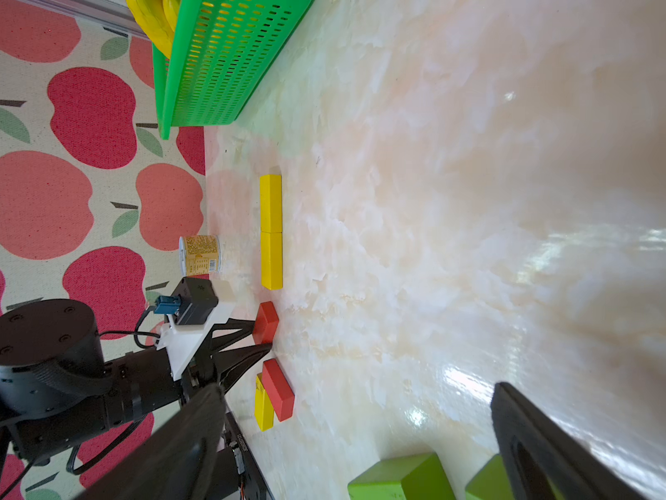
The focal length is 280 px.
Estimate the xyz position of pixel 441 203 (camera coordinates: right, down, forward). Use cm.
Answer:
(5.9, -2.3, 14.7)

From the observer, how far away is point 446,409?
152mm

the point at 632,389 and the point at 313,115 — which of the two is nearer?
the point at 632,389

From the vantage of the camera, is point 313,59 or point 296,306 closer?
point 313,59

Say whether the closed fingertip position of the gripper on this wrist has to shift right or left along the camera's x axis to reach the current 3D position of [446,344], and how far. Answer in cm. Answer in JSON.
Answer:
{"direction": "right", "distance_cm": 5.5}

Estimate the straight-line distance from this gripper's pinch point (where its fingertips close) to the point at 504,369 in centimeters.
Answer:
7.7

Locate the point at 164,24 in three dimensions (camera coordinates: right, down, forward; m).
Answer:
(-0.171, -0.215, 0.294)

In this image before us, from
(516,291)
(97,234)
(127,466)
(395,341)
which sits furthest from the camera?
(97,234)

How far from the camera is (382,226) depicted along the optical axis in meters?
0.186

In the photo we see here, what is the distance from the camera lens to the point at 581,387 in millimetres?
101

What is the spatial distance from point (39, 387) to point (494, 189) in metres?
0.321

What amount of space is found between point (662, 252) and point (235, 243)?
49.4 cm

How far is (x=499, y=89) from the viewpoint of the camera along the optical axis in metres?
0.119

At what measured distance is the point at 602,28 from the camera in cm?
9.0

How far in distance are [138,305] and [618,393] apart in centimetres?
81.6

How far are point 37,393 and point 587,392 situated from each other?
0.332 metres

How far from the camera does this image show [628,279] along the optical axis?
0.088 m

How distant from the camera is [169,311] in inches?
10.83

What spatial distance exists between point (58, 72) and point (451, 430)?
83.6 centimetres

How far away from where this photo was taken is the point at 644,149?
3.27 inches

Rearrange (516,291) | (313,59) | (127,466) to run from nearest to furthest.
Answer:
(127,466) → (516,291) → (313,59)

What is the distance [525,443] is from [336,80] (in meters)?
0.233

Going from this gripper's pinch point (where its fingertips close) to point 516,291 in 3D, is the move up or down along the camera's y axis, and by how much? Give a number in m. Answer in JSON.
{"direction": "up", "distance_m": 0.032}

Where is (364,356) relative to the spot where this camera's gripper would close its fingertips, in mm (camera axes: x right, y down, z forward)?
(17, 26, 114)

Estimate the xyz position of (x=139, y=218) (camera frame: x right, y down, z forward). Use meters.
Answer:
(-0.439, -0.067, 0.671)

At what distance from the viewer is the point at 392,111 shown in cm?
17.2
